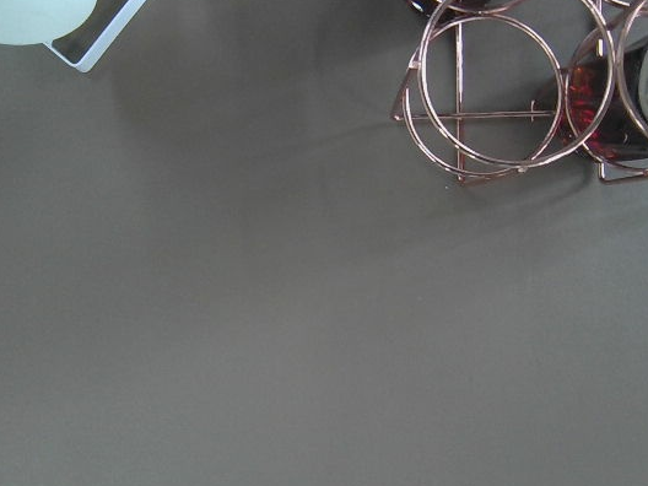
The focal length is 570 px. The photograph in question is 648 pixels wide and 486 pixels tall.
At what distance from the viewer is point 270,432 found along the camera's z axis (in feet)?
1.214

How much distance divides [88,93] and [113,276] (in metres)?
0.118

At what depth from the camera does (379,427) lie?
1.210 ft

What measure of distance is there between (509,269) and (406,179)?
0.288 ft

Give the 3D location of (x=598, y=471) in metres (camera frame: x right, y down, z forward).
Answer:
(0.178, 0.149, 0.367)

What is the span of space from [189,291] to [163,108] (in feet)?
0.388

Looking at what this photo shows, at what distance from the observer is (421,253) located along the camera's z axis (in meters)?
0.366

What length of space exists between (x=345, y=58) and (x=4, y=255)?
25.4cm

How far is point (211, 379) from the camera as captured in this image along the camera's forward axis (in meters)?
0.370

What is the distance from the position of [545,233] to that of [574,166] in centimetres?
4.7

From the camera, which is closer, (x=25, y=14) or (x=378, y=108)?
(x=25, y=14)

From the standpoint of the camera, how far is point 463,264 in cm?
36.6

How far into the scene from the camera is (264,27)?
14.38 inches

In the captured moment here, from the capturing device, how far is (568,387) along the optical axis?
1.202 ft

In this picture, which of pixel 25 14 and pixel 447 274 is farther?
pixel 447 274

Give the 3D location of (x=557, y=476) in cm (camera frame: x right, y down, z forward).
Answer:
(15.2, 15.2, 36.8)

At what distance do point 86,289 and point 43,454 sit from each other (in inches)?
4.44

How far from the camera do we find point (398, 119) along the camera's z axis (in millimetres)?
365

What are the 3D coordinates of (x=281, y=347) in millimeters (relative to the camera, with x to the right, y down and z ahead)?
(-27, 68, 369)

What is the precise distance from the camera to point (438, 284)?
1.203ft
